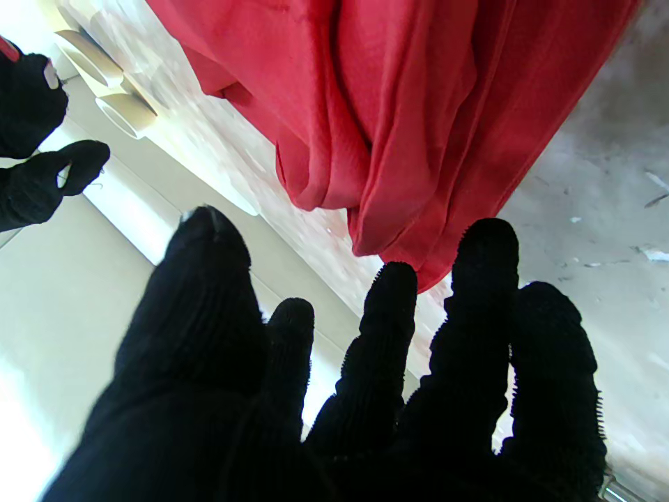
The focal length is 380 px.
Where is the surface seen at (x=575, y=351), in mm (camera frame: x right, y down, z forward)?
(60, 25, 97)

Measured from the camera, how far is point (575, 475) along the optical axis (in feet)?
0.300

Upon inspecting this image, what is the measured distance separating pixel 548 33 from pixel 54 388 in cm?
56.1

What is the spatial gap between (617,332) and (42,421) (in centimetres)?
55.0

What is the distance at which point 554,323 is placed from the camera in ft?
0.323

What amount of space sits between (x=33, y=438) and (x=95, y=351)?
4.35 inches

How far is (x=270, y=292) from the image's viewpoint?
48.9 cm

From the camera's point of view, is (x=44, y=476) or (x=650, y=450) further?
(x=44, y=476)

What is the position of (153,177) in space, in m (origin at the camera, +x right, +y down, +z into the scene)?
(-0.291, -0.118, 0.598)

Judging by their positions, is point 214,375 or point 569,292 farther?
point 569,292

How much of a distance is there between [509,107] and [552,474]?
0.347 feet

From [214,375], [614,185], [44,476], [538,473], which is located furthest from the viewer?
[44,476]

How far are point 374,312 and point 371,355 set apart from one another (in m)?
0.016

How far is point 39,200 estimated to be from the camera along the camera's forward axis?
6.00 inches

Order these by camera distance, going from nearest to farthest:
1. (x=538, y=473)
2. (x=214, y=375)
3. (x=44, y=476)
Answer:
(x=214, y=375) → (x=538, y=473) → (x=44, y=476)

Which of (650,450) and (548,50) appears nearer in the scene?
(548,50)

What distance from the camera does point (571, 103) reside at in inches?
4.51

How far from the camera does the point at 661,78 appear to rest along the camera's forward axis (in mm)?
97

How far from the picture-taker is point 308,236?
0.400 meters

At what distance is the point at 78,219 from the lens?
55.7 centimetres

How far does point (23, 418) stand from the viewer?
421mm

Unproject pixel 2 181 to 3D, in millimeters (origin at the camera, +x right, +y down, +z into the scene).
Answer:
(-146, -30, 158)

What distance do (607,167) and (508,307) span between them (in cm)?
5.6
